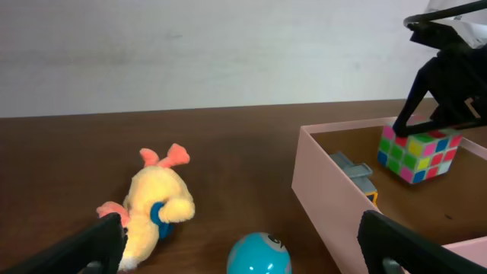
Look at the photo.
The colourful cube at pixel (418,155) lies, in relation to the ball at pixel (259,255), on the right side of it in the image.
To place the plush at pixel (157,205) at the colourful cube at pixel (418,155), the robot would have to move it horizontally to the right in the image.
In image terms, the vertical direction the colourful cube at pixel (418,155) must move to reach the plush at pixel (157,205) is down.
